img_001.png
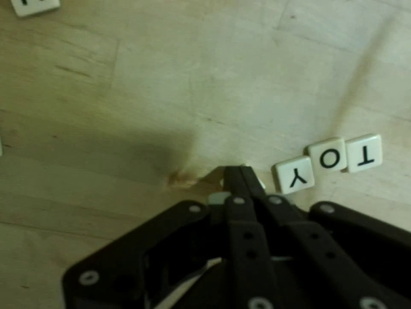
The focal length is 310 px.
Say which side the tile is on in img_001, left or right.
right
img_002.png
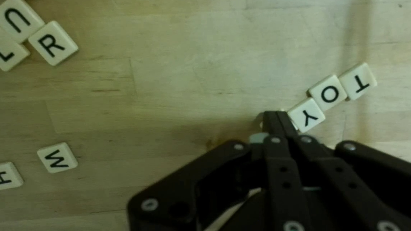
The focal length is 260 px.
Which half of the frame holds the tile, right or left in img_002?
left
